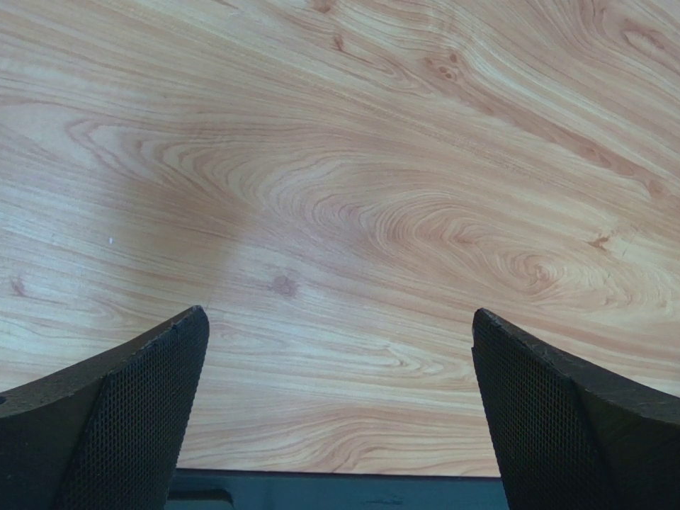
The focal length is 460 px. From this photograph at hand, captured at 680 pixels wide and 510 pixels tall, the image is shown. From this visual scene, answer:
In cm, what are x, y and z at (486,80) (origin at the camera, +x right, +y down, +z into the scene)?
(9.6, -11.5, 30.2)

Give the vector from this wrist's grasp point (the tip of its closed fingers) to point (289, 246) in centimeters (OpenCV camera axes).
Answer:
(-2.9, -2.5, 11.8)

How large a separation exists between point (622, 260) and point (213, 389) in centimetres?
33.9

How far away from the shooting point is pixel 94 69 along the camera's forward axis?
0.707ft

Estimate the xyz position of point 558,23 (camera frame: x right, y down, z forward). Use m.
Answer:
(0.152, -0.161, 0.317)

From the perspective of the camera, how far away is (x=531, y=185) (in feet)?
1.083

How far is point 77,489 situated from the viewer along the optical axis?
0.248ft

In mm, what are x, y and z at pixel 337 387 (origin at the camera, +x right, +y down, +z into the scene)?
(-2, 85, 294)

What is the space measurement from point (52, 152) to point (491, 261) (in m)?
0.272

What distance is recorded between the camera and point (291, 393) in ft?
0.924

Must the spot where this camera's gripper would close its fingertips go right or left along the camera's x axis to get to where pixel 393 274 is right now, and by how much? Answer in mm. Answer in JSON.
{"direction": "right", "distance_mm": 35}

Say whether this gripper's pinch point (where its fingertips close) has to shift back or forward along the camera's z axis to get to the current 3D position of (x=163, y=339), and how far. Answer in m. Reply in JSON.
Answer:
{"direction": "back", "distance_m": 0.036}

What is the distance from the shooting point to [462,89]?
29.5 cm

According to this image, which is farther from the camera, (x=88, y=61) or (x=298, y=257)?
(x=298, y=257)

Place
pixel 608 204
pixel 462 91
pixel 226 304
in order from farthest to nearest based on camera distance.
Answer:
pixel 608 204 → pixel 462 91 → pixel 226 304

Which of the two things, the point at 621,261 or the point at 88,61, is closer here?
the point at 88,61

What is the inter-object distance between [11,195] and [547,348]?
231mm

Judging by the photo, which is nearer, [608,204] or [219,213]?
[219,213]

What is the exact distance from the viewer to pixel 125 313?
237 mm

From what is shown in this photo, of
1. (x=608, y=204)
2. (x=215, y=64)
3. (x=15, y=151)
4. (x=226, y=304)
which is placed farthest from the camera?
(x=608, y=204)

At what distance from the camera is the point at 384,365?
1.002ft

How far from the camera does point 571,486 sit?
84 mm

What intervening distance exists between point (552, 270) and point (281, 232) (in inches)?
8.56

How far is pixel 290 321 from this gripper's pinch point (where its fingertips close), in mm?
130

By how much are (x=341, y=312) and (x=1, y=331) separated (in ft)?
0.578

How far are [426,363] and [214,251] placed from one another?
0.164 meters

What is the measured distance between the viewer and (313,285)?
0.906 feet
